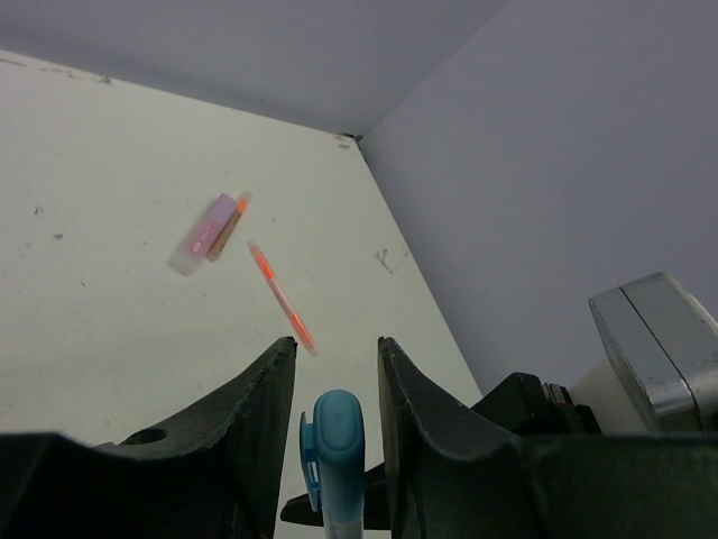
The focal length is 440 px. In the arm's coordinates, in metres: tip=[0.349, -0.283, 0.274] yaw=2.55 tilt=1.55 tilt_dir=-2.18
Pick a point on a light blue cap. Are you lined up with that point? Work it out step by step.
Light blue cap: at (338, 431)
Going straight down, the gripper lands at: (101, 495)
Offset right in the picture: about -0.011 m (measured in the arm's xy plane; from this camera angle, the point appears right of the landing spot)
Offset up in the picture: about -0.036 m (measured in the arm's xy plane; from this camera angle, the point appears above the landing spot)
Picture right, in the arm's axes = (cos(yaw), sin(yaw)) = (cos(2.55), sin(2.55)) = (-0.830, 0.558)
Picture up, in the arm's axes = (-sin(yaw), cos(yaw)) = (-0.558, -0.830)
Move = offset right * picture right + offset up * picture up = -0.011 * (-0.830, 0.558) + (-0.036) * (-0.558, -0.830) = (0.029, 0.024) m
Target = tip + move = (0.349, -0.283) + (0.029, 0.024) = (0.378, -0.259) m
Length of the move = sqrt(0.029^2 + 0.024^2) = 0.038 m
Lined up (within 0.02 m)? 0.038 >= 0.02, so no
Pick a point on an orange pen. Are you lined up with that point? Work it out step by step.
Orange pen: at (283, 301)
Going straight down, the gripper lands at: (101, 495)
Offset right in the picture: about 0.120 m
Offset up in the picture: about 0.224 m
Picture right, in the arm's axes = (cos(yaw), sin(yaw)) = (cos(2.55), sin(2.55)) = (-0.830, 0.558)
Picture up, in the arm's axes = (-sin(yaw), cos(yaw)) = (-0.558, -0.830)
Move = offset right * picture right + offset up * picture up = 0.120 * (-0.830, 0.558) + 0.224 * (-0.558, -0.830) = (-0.225, -0.119) m
Target = tip + move = (0.349, -0.283) + (-0.225, -0.119) = (0.124, -0.402) m
Length of the move = sqrt((-0.225)^2 + (-0.119)^2) = 0.255 m
Lined up (within 0.02 m)? 0.255 >= 0.02, so no
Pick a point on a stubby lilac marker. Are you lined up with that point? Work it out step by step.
Stubby lilac marker: at (204, 235)
Going straight down, the gripper lands at: (101, 495)
Offset right in the picture: about 0.010 m
Offset up in the picture: about 0.247 m
Picture right, in the arm's axes = (cos(yaw), sin(yaw)) = (cos(2.55), sin(2.55)) = (-0.830, 0.558)
Picture up, in the arm's axes = (-sin(yaw), cos(yaw)) = (-0.558, -0.830)
Move = offset right * picture right + offset up * picture up = 0.010 * (-0.830, 0.558) + 0.247 * (-0.558, -0.830) = (-0.146, -0.199) m
Target = tip + move = (0.349, -0.283) + (-0.146, -0.199) = (0.203, -0.482) m
Length of the move = sqrt((-0.146)^2 + (-0.199)^2) = 0.247 m
Lined up (within 0.02 m)? 0.247 >= 0.02, so no
